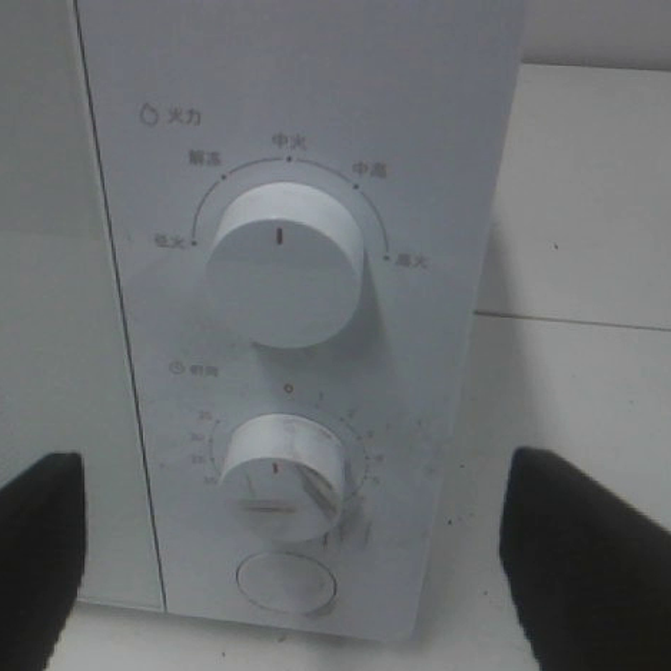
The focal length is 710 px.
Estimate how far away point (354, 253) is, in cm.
16.2
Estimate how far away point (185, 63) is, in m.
0.15
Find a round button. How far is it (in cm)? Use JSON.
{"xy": [285, 581], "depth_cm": 25.3}
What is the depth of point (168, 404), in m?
0.21
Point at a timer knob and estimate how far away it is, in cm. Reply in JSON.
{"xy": [285, 481], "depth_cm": 20.0}
